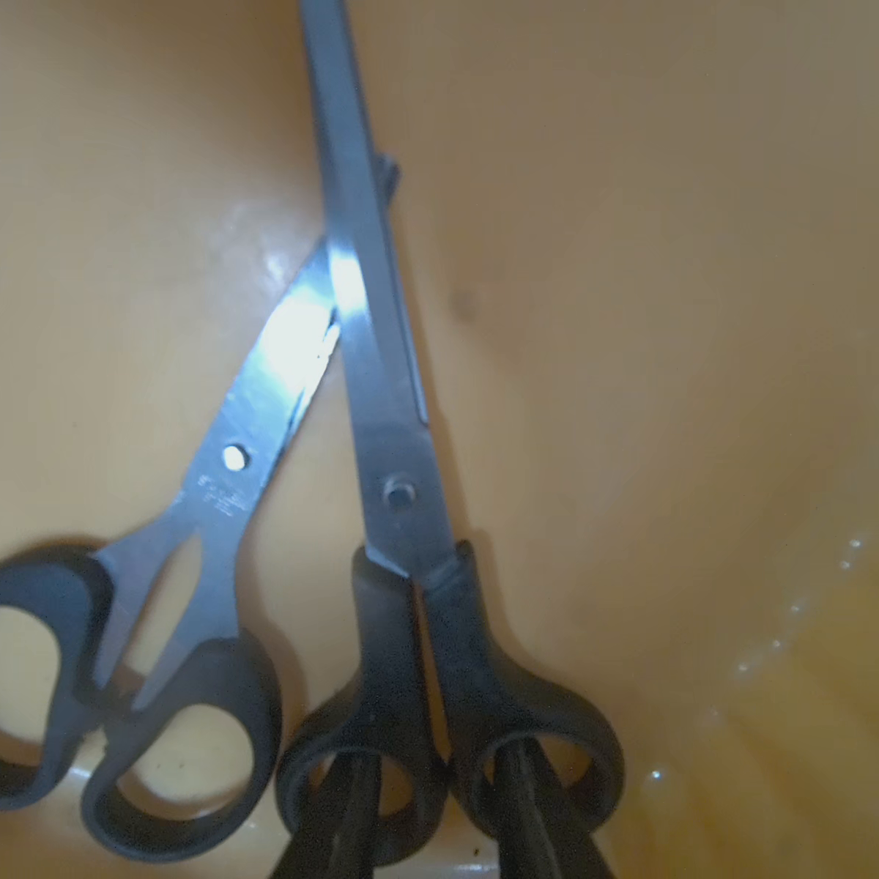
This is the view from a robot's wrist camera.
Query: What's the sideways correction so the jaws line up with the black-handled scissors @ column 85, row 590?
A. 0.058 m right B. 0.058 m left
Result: B.
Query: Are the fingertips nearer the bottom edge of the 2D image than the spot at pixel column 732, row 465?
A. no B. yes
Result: B.
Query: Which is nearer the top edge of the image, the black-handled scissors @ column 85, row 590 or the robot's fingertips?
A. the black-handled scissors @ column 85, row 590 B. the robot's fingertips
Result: A.
